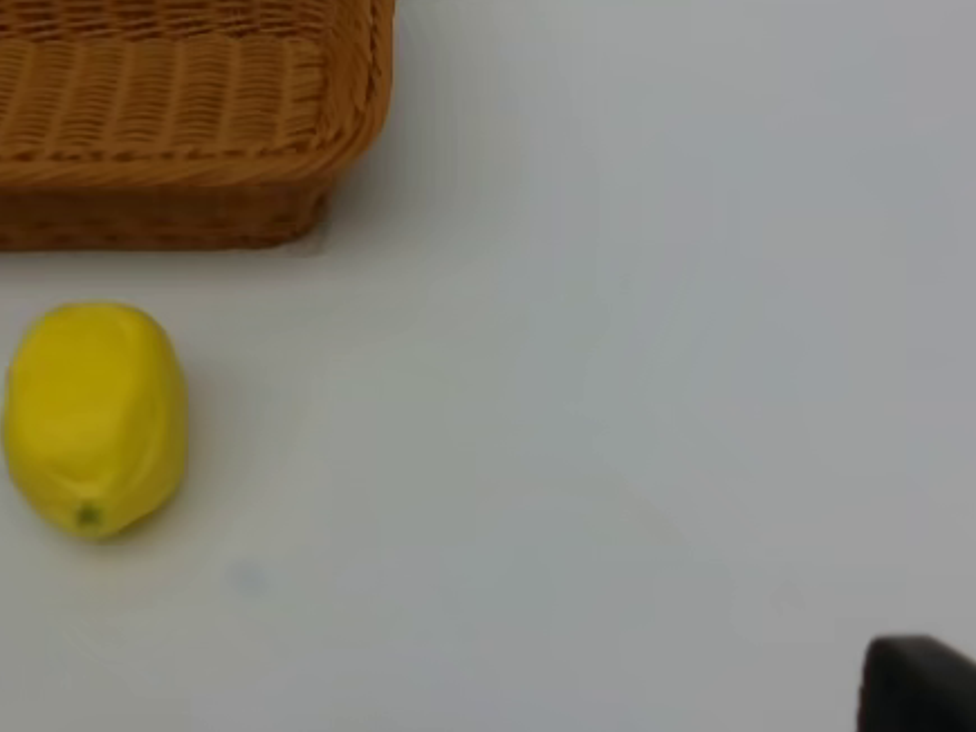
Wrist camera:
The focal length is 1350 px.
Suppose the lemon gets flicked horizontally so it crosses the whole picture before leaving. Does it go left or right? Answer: Right.
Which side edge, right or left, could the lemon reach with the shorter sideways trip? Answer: Left.
